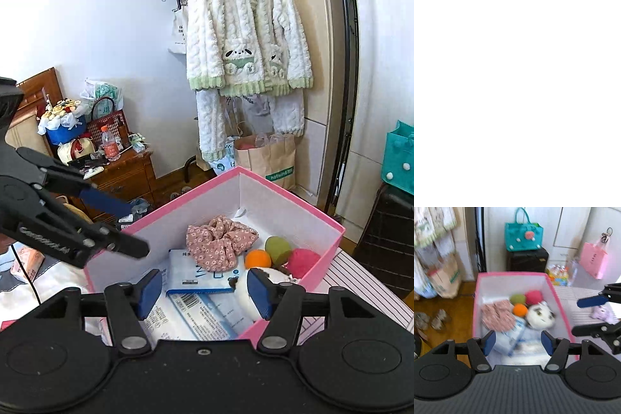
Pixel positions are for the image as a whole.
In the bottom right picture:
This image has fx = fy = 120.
A string stretched from the teal bag located at (523, 238) to the white-and-black plush located at (540, 316) would measure 73.5 centimetres.
The camera is separated from the lilac plush located at (602, 312) by 37.9 centimetres.
The depth at the black suitcase located at (527, 259) is 89.4 centimetres.
